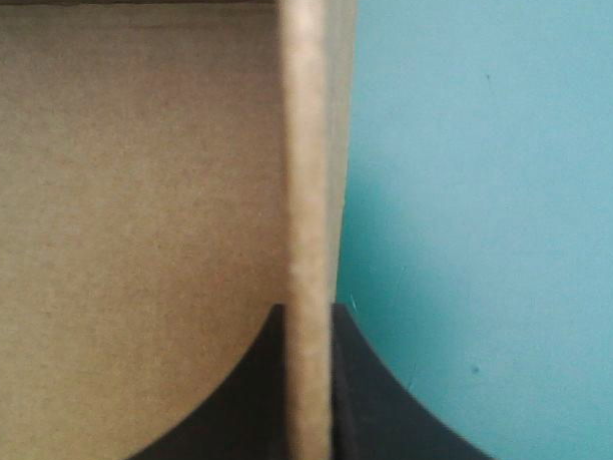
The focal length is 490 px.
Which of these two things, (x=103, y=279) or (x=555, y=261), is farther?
(x=555, y=261)

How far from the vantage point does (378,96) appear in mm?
302

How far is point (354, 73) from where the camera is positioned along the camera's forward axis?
0.31 m

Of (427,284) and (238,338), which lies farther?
(427,284)

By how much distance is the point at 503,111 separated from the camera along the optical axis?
288mm

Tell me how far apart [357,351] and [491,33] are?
261mm

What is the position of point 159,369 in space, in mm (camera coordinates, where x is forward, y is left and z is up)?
(155, 45, -43)

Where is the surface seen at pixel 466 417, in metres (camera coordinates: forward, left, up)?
(0.280, -0.088, -0.103)

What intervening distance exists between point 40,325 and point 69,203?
0.128ft

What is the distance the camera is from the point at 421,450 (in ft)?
0.22

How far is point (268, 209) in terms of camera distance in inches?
5.80

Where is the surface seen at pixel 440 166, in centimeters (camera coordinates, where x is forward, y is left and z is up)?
(29.2, -7.9, 3.7)

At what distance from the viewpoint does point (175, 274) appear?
0.15 metres

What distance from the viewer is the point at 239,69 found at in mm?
142

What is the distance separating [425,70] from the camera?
0.978 feet

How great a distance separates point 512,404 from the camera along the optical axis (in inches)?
10.85

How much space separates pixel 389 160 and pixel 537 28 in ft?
0.38

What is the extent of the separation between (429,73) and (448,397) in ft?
0.62

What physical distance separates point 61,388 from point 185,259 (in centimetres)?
5.7

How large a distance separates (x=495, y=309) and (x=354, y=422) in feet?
0.76

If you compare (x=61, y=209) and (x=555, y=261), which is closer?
(x=61, y=209)
